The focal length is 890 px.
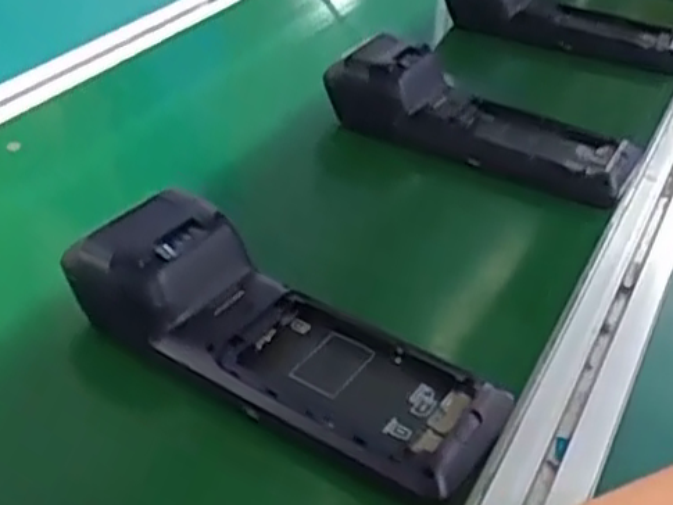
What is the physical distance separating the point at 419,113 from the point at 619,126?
0.986ft

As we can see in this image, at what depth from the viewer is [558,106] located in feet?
2.80

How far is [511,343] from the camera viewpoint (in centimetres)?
99.8

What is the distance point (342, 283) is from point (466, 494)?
0.64 m

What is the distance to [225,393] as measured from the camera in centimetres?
41.6

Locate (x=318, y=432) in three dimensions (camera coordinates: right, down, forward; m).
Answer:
(-0.008, 0.079, 0.394)

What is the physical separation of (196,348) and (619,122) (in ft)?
1.81

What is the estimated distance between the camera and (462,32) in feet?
2.63

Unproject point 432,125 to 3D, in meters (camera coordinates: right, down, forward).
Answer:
(0.067, -0.089, 0.623)

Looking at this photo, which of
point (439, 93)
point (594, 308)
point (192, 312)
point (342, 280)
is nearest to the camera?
point (192, 312)

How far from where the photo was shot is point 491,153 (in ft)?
2.00

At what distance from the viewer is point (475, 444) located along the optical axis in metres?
0.40

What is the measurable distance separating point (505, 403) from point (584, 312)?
114 millimetres

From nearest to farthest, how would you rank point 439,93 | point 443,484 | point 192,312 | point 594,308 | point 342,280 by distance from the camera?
point 443,484 → point 192,312 → point 594,308 → point 439,93 → point 342,280

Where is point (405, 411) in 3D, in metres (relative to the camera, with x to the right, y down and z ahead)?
(0.032, 0.073, 0.412)

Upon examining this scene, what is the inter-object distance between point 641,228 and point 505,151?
0.10 m

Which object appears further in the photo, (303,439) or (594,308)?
(594,308)

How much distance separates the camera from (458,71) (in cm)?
84.7

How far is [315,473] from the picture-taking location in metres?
0.41

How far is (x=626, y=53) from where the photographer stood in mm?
779

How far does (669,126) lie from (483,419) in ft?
1.21

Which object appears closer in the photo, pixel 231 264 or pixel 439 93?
pixel 231 264

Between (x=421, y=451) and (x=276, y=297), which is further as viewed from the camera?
(x=276, y=297)
